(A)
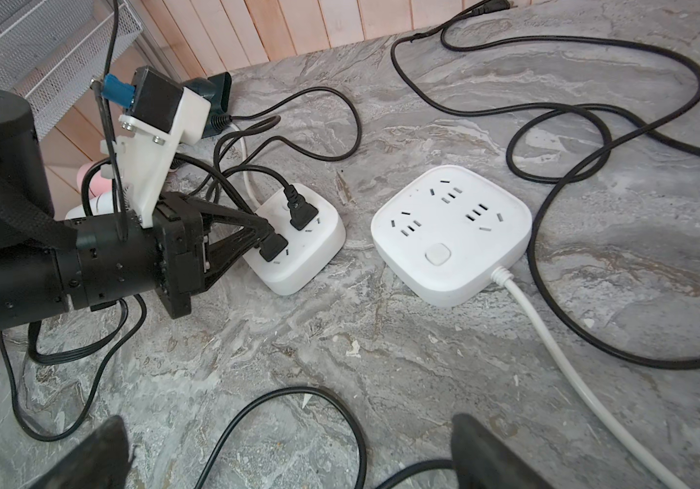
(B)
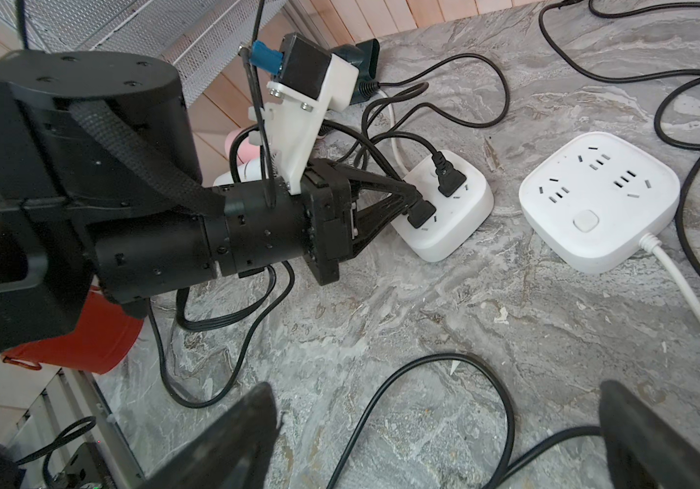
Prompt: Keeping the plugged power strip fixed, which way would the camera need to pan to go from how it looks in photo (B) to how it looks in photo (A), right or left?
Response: Right.

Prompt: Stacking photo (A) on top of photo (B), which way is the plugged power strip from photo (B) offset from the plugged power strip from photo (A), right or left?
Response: Right.

